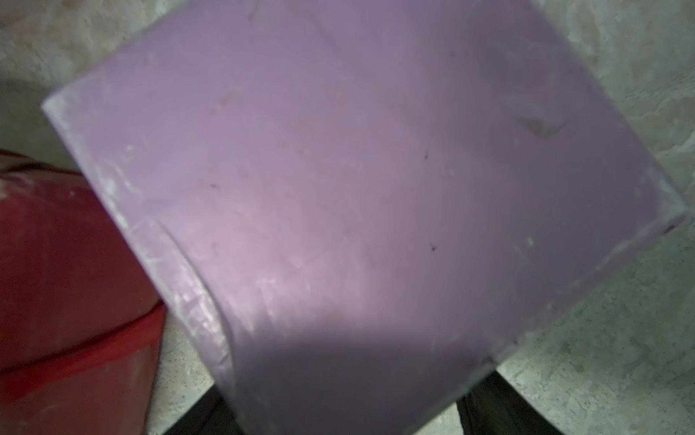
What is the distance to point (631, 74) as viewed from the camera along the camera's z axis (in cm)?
15.9

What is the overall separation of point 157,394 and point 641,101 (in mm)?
344

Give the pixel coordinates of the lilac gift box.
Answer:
(339,187)

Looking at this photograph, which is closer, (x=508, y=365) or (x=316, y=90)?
(x=316, y=90)

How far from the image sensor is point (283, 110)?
5.4 cm

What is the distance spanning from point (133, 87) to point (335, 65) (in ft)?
0.150

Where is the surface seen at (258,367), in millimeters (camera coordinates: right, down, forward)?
(-23, 34, 58)

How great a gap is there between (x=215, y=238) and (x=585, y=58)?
23.2cm

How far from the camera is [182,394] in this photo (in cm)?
14.0

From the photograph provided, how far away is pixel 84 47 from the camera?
147 millimetres

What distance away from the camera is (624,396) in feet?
0.496

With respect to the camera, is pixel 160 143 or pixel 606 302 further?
pixel 606 302

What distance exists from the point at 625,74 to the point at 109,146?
0.867ft

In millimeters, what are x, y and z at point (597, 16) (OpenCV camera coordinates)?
(160, -122, 159)

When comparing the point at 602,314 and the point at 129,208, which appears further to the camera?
the point at 602,314

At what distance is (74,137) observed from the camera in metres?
0.054

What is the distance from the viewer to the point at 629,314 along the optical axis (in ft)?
0.505

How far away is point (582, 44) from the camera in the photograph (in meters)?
0.158
